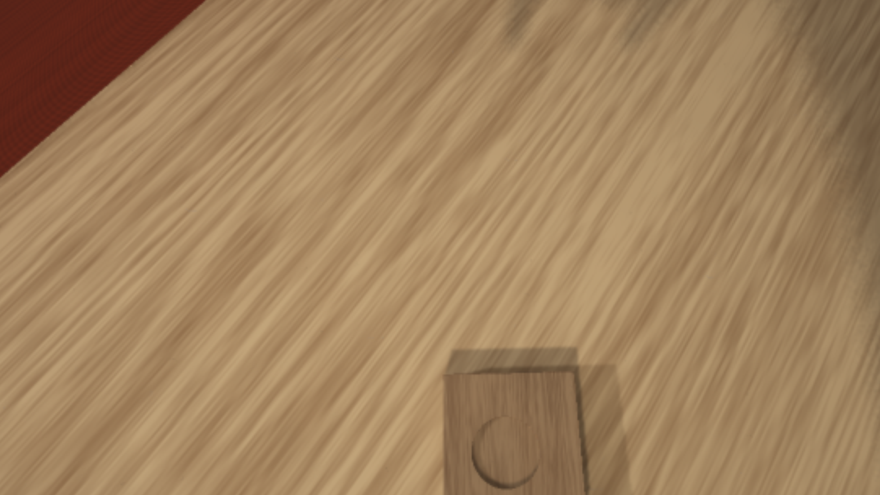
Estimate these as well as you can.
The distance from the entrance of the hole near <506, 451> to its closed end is 3 mm.
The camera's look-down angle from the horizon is 67°.
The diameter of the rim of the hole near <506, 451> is 38 mm.
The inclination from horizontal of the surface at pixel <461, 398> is 0°.
